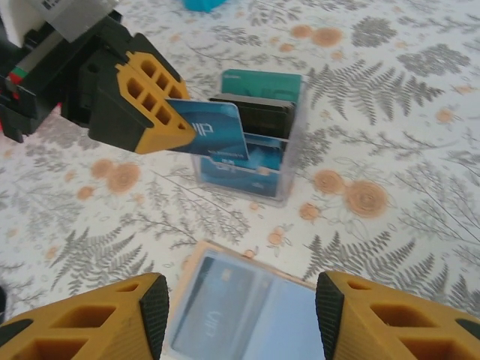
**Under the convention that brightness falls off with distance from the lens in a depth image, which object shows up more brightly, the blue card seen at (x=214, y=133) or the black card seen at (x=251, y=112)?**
The blue card.

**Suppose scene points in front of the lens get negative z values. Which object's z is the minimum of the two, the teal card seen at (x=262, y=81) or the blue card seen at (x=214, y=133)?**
The teal card.

